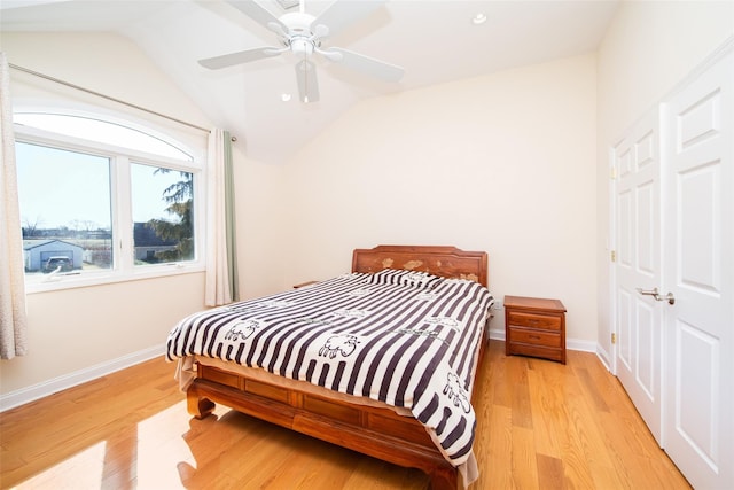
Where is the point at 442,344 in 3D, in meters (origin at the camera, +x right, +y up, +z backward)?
(0.40, -0.53, -1.61)

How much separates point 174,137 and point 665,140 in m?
4.18

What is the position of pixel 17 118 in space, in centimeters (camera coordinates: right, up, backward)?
(-268, 97, -232)

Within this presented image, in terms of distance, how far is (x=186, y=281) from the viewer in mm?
3461

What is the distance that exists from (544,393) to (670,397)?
811 millimetres

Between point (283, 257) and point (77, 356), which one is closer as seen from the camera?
point (77, 356)

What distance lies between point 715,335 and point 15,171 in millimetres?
4195

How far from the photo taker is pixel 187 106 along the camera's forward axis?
3.40m

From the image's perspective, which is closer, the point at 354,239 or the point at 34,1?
the point at 34,1

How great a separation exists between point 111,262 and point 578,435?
403cm

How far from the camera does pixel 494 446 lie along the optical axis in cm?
174

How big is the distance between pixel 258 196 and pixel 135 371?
251 centimetres

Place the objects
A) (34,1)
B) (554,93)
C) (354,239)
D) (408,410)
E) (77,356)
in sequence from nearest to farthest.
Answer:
1. (408,410)
2. (34,1)
3. (77,356)
4. (554,93)
5. (354,239)

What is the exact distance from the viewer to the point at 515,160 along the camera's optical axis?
11.1 ft

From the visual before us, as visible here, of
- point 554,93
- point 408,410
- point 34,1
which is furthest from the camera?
point 554,93

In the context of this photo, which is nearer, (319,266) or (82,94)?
(82,94)

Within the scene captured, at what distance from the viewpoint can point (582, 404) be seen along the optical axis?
216cm

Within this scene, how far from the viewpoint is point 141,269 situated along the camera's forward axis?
124 inches

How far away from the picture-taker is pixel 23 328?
7.18 ft

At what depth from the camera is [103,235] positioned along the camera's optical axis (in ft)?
9.45

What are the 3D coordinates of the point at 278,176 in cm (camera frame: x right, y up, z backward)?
(-139, 108, -473)

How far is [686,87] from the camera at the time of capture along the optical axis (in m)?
1.50

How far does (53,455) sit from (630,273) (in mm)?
3917
